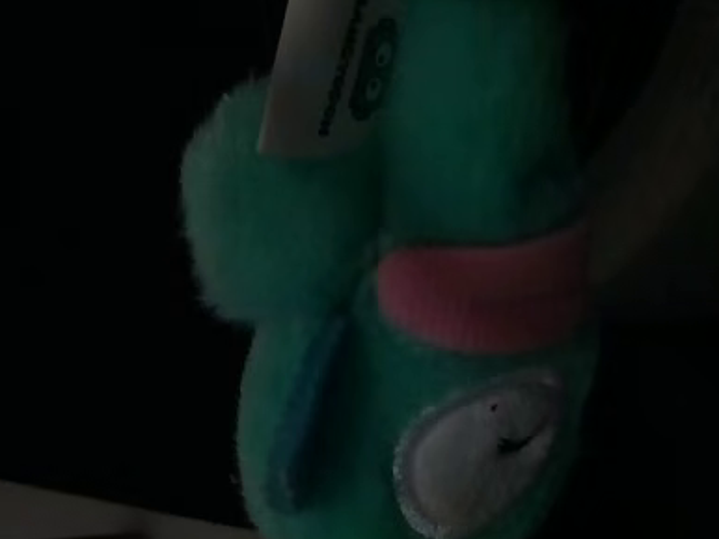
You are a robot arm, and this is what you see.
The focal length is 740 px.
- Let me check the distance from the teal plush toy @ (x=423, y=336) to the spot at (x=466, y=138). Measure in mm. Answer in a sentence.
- As the crow flies, the teal plush toy @ (x=423, y=336) to the spot at (x=466, y=138) is 25 mm.
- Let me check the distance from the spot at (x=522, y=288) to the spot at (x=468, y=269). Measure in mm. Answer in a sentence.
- As the crow flies, the spot at (x=522, y=288) to the spot at (x=468, y=269) is 8 mm.
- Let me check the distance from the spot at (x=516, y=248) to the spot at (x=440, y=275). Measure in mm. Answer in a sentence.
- As the crow flies, the spot at (x=516, y=248) to the spot at (x=440, y=275) is 10 mm.
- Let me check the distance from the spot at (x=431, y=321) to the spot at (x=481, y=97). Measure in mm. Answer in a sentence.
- As the crow flies, the spot at (x=431, y=321) to the spot at (x=481, y=97) is 27 mm.
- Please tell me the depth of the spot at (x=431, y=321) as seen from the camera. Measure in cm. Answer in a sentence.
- The distance from the camera to the spot at (x=431, y=321) is 9.2 cm.
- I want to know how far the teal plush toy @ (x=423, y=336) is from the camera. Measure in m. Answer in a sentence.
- The teal plush toy @ (x=423, y=336) is at a depth of 0.092 m.
